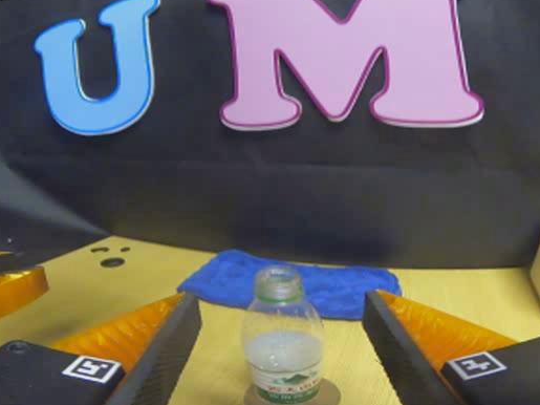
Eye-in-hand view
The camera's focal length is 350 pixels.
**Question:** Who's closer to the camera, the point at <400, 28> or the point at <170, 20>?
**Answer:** The point at <400, 28>

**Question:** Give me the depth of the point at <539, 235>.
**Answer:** 53.5cm

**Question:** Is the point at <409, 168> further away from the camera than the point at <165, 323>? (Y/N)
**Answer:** Y

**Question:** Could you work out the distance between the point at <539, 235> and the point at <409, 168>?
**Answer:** 33.4cm

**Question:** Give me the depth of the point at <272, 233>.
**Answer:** 67.7cm

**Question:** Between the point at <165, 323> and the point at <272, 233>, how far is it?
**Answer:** 56.2cm

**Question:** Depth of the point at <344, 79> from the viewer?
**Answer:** 52.2cm

